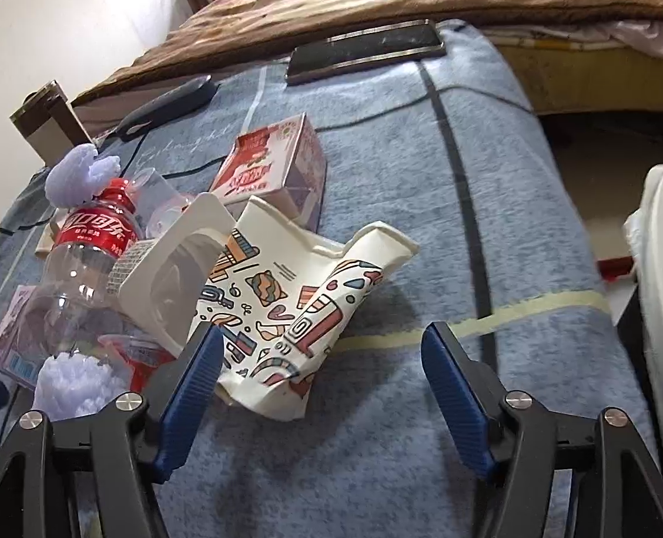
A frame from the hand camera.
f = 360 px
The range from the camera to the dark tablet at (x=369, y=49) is 30.2 cm.
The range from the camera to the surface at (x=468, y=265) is 14.6 cm.
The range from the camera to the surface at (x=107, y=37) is 131.0 cm.
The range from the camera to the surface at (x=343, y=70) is 29.7 cm.
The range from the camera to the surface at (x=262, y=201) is 15.0 cm.
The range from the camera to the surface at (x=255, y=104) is 30.7 cm.
